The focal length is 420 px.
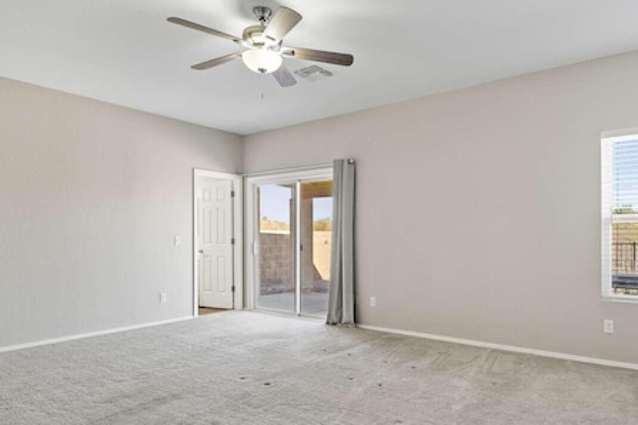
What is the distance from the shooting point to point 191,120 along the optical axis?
6405 mm

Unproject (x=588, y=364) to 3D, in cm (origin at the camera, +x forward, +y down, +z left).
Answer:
(355, 140, -249)

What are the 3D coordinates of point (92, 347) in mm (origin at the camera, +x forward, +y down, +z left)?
(4744, 1464, 2404)

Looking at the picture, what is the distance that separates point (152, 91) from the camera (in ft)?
17.0

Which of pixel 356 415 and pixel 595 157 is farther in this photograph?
pixel 595 157

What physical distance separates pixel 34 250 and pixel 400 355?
13.5ft

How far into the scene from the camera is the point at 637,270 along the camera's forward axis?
3.50 m

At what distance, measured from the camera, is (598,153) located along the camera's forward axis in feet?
12.2

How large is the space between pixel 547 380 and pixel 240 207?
17.2 ft

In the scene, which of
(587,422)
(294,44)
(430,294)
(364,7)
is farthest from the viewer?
(430,294)

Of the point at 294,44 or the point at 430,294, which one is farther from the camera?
the point at 430,294

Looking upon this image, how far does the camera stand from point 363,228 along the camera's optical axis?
18.2 ft

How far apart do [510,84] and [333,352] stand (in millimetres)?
3324

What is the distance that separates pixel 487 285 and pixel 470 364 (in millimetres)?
972

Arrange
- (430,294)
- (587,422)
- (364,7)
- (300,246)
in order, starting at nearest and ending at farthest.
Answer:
(587,422), (364,7), (430,294), (300,246)

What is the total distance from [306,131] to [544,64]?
3333 millimetres

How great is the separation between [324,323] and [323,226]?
1.48 m

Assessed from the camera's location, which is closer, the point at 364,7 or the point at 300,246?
the point at 364,7

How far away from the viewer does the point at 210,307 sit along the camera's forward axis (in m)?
7.34

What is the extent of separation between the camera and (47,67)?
456cm

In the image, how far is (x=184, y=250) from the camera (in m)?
6.34

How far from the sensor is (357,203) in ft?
18.4

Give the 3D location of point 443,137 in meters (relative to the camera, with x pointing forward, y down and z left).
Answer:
(4.82, -0.85, -1.45)
